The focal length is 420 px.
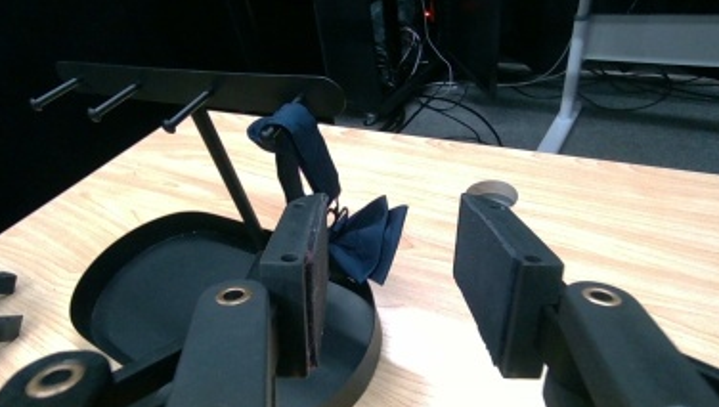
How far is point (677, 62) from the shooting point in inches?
50.56

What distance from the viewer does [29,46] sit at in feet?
3.10

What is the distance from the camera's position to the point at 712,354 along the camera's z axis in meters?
0.26

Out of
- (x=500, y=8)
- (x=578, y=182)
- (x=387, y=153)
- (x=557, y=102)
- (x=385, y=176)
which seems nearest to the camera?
(x=578, y=182)

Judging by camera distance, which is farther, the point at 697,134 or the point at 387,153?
the point at 697,134

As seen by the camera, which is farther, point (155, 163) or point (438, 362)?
point (155, 163)

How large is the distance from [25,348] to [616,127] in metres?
1.73

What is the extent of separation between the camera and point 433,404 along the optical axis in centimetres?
26.4

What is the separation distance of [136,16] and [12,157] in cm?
50.2

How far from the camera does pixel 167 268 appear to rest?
41.1 centimetres

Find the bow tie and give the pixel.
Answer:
[360,235]

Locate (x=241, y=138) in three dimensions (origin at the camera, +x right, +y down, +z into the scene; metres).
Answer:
(-0.169, -0.093, 0.601)

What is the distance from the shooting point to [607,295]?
6.8 centimetres

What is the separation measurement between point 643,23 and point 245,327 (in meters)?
1.60

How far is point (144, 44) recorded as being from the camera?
120.0cm

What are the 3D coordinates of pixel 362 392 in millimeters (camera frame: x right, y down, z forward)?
(2, 128, 277)

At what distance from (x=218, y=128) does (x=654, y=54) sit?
1365 mm

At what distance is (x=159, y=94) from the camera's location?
282mm
